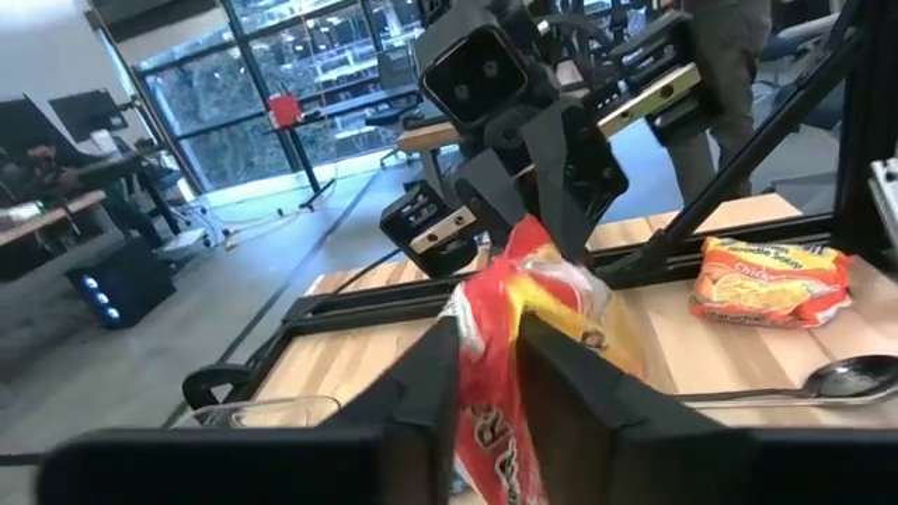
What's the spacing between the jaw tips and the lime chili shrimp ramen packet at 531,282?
1.6 cm
